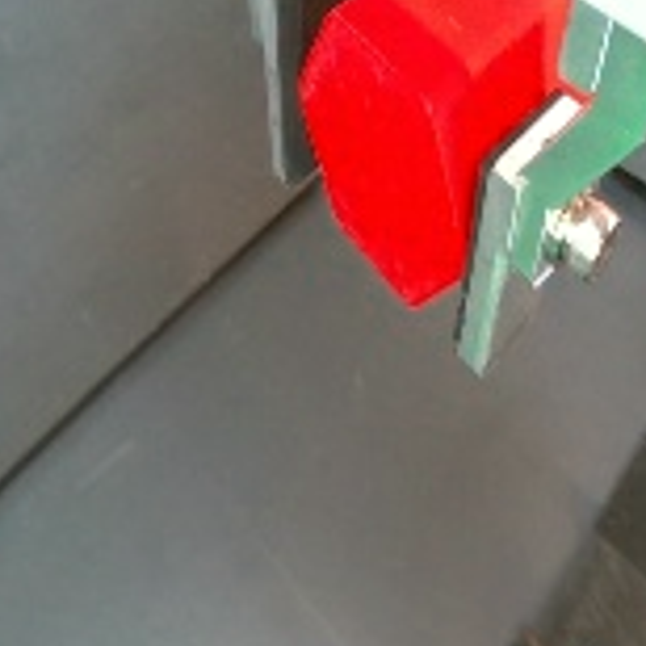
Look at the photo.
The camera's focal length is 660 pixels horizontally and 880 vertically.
Input: Tell me how far it is between the spot at column 132, row 102 and the spot at column 526, row 127. Give it in centimeters. Answer in JSON.
Output: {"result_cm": 26.0}
Input: how far away is the spot at column 526, row 127 from the camera in this shot
Give it in centimeters. Answer in JSON.
Output: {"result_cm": 11.2}
Input: Could you tell me how far apart the spot at column 627, row 404 and the spot at column 643, row 446 really are? Give it in centimeters. Answer in JSON.
Output: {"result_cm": 4.9}
Input: Between the spot at column 643, row 446 and the spot at column 132, row 102, which is nearer the lens? Answer in JSON.
Output: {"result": "spot at column 643, row 446"}
Input: Range to the spot at column 6, row 471? Give it in centimeters. Answer in JSON.
Output: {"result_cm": 30.8}
Input: Say the depth of the spot at column 622, row 132. Give it in centimeters. Answer in JSON.
Output: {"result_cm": 9.8}
Input: Can you tell how far the spot at column 627, row 404 is from the camera? Give it in centimeters. Answer in JSON.
Output: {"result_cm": 30.6}
